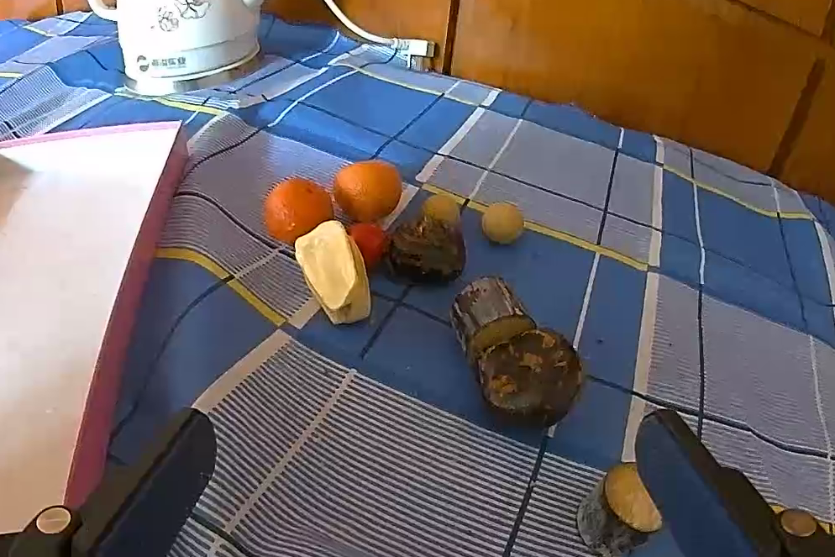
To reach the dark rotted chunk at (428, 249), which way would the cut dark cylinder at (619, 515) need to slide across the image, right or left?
left
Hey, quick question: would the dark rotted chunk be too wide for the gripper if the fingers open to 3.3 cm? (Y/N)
Y
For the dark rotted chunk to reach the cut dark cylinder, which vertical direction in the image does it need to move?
down
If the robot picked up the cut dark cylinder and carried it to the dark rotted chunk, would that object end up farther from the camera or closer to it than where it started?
farther
